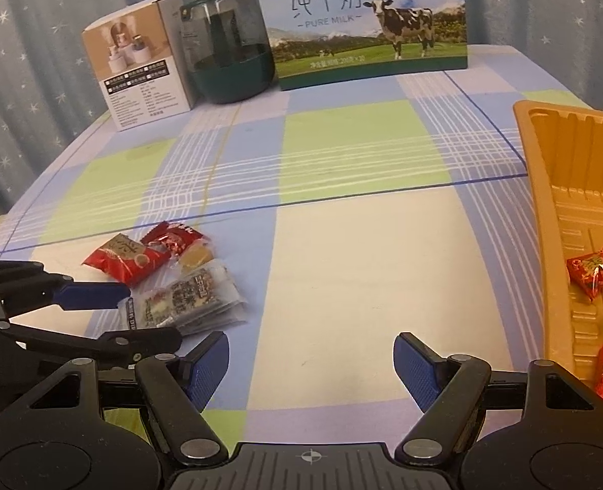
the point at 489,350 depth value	0.187 meters
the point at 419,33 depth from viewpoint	0.436 meters
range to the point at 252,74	0.486 meters
